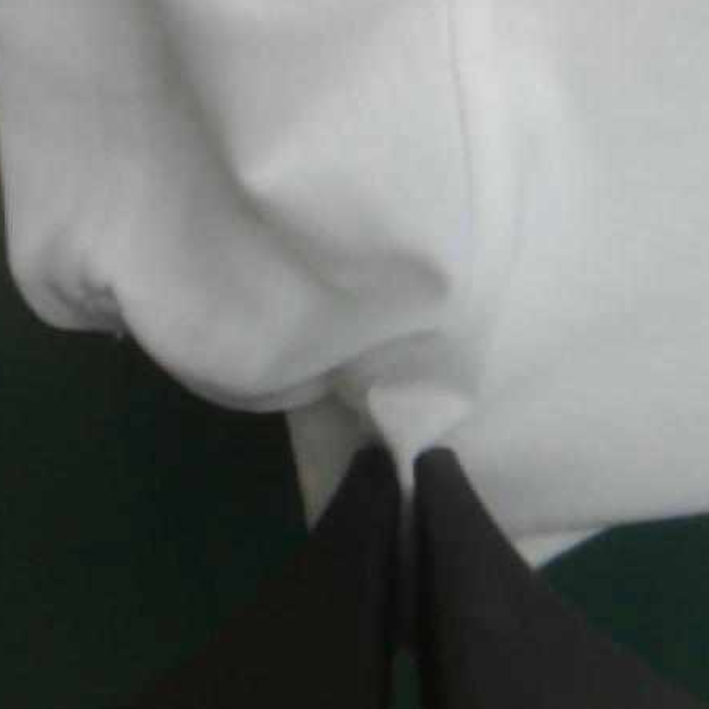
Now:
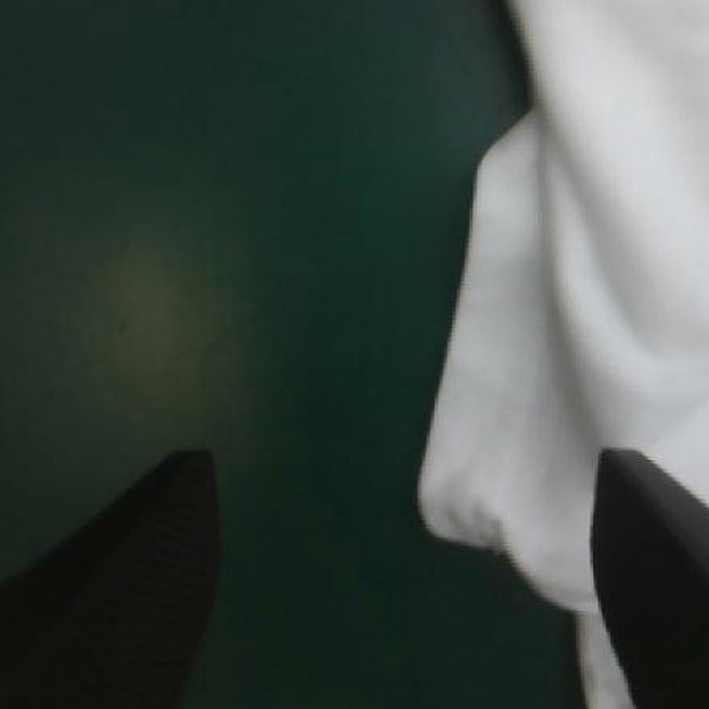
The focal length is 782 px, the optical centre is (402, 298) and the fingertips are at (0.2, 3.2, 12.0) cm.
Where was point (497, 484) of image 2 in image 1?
[114, 237]
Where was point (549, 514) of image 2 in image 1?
[197, 268]
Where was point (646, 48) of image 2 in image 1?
out of view
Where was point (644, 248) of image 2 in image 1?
out of view
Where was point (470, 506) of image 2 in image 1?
[74, 272]
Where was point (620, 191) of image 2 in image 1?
out of view
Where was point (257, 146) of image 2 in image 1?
out of view
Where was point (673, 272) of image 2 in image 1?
out of view
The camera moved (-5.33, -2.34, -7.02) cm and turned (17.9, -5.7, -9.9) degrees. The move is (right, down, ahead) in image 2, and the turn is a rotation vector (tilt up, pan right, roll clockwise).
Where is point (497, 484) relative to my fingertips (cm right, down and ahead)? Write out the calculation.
Match in image 1: (114, 237)
Lens distortion: small
Corrected for the turn = (114, 237) rotated by (-17.9, 5.7, 9.9) degrees = (189, 440)
Disparity in x = 189 - 497 = -308 px
Pixels from centre = 189 - 402 = -213 px
Depth = (focal length · move right - pixels from centre · move ahead) / disparity = (782 · (-5.33) - (-213) · (-7.02)) / (-308) = (-4168.06 - 1495.26) / (-308) = -5663.32 / (-308) = 18.4 cm
Right of the camera = (x - centre x) · depth / focal length = (497 - 402) · 18.4 / 782 = 2.2 cm
Down from the camera = (y - centre y) · depth / focal length = (484 - 298) · 18.4 / 782 = 4.4 cm
From the fingertips = (right, down, depth) - fingertips = (2.2, 4.4, 18.4) - (0.2, 3.2, 12.0) = (2.0, 1.2, 6.4) cm
Between the fingers? no
